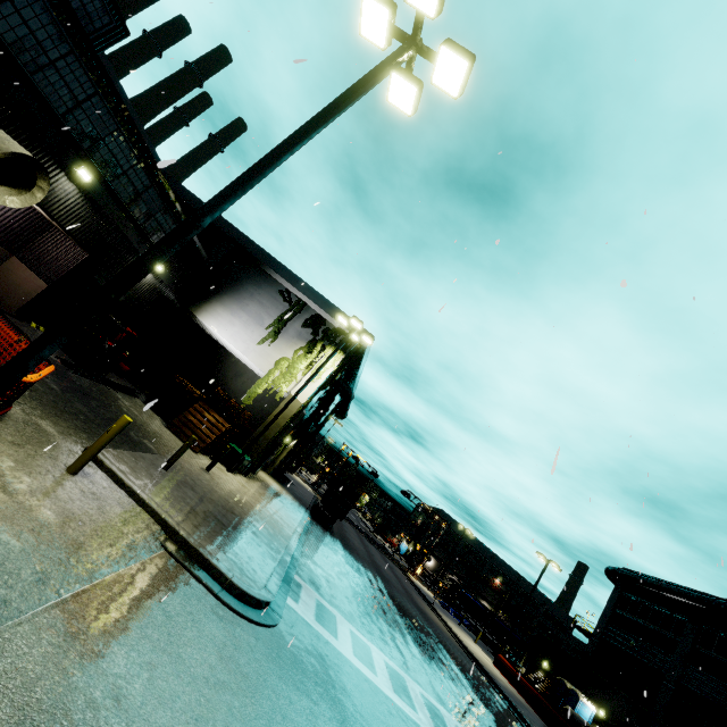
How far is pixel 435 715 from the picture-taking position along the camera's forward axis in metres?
10.6

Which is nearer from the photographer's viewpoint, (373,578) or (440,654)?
(440,654)

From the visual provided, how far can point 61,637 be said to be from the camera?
3.97m

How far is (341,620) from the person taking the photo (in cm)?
1165

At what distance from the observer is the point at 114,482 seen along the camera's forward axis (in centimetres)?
786

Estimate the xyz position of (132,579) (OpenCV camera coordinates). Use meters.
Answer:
(-3.63, 3.40, 5.71)

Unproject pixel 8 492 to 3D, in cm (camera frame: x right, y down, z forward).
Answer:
(-501, 182, 513)

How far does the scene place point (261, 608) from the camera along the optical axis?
25.9 ft

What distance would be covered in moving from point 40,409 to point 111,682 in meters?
6.78

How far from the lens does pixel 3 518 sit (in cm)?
465

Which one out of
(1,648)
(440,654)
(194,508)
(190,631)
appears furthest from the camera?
(440,654)

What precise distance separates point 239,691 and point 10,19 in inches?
613

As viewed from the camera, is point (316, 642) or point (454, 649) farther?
point (454, 649)

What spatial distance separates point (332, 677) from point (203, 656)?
3.82 meters

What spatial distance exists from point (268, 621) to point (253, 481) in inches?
545

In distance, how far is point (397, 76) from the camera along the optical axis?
7.45m

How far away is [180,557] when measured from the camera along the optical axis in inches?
287

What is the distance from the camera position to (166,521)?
7.73m

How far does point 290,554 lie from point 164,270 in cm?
1516

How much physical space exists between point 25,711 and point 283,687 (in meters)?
4.27

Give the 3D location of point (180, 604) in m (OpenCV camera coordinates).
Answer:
(-3.06, 4.03, 6.06)

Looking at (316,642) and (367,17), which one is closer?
(367,17)

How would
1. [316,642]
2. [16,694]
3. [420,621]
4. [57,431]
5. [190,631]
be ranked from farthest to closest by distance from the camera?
[420,621]
[316,642]
[57,431]
[190,631]
[16,694]
